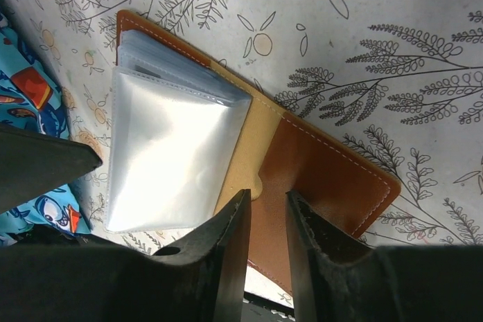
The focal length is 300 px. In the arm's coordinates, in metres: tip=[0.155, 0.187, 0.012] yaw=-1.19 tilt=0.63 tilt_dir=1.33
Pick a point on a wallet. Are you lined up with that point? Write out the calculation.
Wallet: at (287, 157)
Where the gripper would land if lowered vertically: (274, 189)
Gap right in the image: about 0.007 m
Gap up in the image: about 0.020 m
Image right, in the arm's axes = (cos(yaw), sin(yaw)) = (cos(-1.19), sin(-1.19)) = (0.372, -0.928)
Image up, in the arm's axes = (-sin(yaw), cos(yaw)) = (0.928, 0.372)
Move = gap right * image right + gap up * image up = 0.007 * (0.372, -0.928) + 0.020 * (0.928, 0.372) = (0.021, 0.001) m
Target = tip + move = (0.155, 0.187) + (0.021, 0.001) = (0.176, 0.188) m
Length of the move = sqrt(0.021^2 + 0.001^2) = 0.021 m
Lined up (within 0.02 m)? 0.021 >= 0.02, so no
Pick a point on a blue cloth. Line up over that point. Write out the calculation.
Blue cloth: at (16, 93)
Where the gripper would land if lowered vertically: (274, 189)
Gap right in the image: about -0.213 m
Gap up in the image: about 0.023 m
Image right, in the arm's axes = (cos(yaw), sin(yaw)) = (cos(-1.19), sin(-1.19)) = (0.372, -0.928)
Image up, in the arm's axes = (-sin(yaw), cos(yaw)) = (0.928, 0.372)
Move = gap right * image right + gap up * image up = -0.213 * (0.372, -0.928) + 0.023 * (0.928, 0.372) = (-0.058, 0.206) m
Target = tip + move = (0.155, 0.187) + (-0.058, 0.206) = (0.097, 0.393) m
Length of the move = sqrt((-0.058)^2 + 0.206^2) = 0.214 m
Lined up before the move (within 0.02 m)? 0.214 >= 0.02, so no
